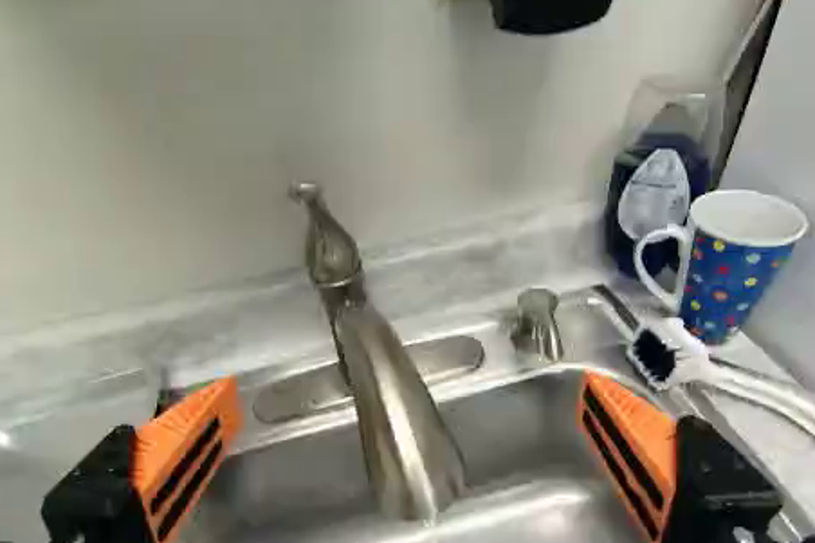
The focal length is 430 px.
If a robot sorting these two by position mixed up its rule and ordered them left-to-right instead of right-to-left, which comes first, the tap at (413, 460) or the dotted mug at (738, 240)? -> The tap.
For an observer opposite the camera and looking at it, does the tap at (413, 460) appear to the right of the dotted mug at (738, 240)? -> Yes.
